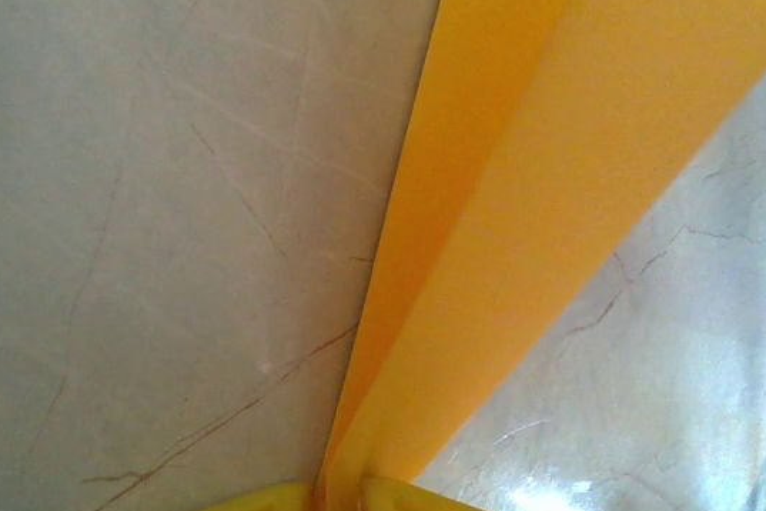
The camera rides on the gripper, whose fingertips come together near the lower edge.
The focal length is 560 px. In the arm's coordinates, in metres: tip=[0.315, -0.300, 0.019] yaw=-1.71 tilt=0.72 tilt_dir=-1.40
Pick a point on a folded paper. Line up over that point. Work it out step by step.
Folded paper: at (519, 193)
Spot straight below the gripper: (330, 506)
Error right in the image: about 0.047 m
Error up in the image: about 0.049 m
Image right, in the arm's axes = (cos(yaw), sin(yaw)) = (cos(-1.71), sin(-1.71)) = (-0.139, -0.990)
Image up, in the arm's axes = (-sin(yaw), cos(yaw)) = (0.990, -0.139)
Move = error right * image right + error up * image up = 0.047 * (-0.139, -0.990) + 0.049 * (0.990, -0.139) = (0.042, -0.053) m
New position = tip + move = (0.315, -0.300) + (0.042, -0.053) = (0.357, -0.353) m
Distance to move = sqrt(0.042^2 + (-0.053)^2) = 0.068 m
Lined up already (within 0.02 m)? 0.068 >= 0.02, so no
